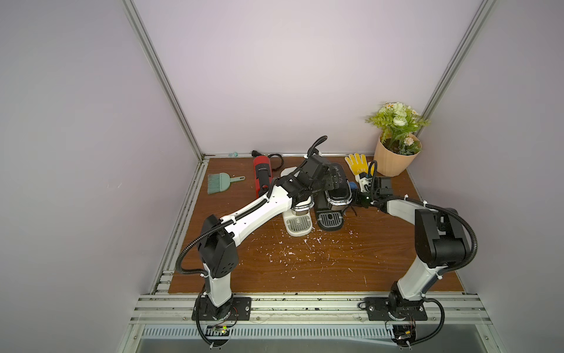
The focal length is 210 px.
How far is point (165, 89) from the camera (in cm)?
92.4
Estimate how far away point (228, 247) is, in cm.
43.6
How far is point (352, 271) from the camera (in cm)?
83.2
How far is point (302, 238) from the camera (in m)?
0.913
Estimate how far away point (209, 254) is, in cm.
49.0
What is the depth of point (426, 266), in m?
0.517
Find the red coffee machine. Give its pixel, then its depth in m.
(263, 168), 0.913 m
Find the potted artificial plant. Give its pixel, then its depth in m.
(399, 142), 1.054 m
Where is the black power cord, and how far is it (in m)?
(254, 153), 1.246 m
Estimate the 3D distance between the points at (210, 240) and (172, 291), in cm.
50.7
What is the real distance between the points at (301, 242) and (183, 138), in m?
0.809
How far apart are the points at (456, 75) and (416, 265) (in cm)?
79.5
